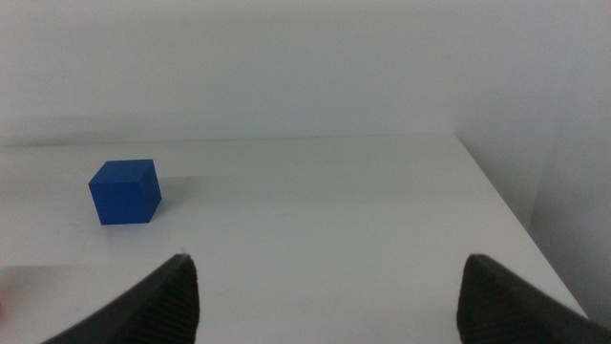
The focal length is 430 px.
**Report the depth value at the blue cube.**
433 millimetres

**I'm wondering whether the blue cube is less wide than 30 millimetres. Yes or no?**
No

